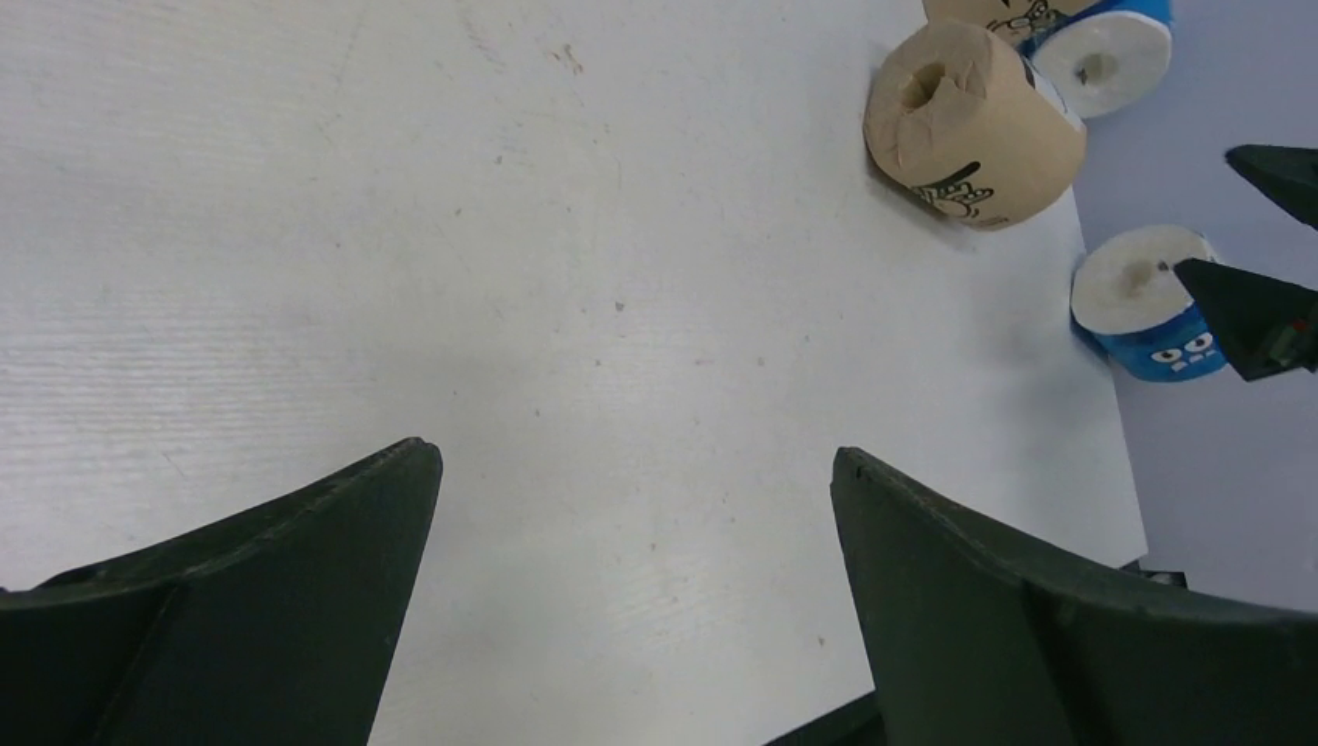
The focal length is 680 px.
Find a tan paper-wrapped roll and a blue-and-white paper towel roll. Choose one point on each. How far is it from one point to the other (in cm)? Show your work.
Tan paper-wrapped roll: at (972, 128), depth: about 40.6 cm
Blue-and-white paper towel roll: at (1132, 303), depth: about 57.4 cm
Gap across the image: about 23.5 cm
Depth gap = 57.4 - 40.6 = 16.8 cm
Distance = sqrt(gap across the image^2 + depth gap^2) = sqrt(23.5^2 + 16.8^2) = 28.9 cm
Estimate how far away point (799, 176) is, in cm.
42.2
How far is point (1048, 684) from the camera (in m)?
0.067
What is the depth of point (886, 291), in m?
0.455
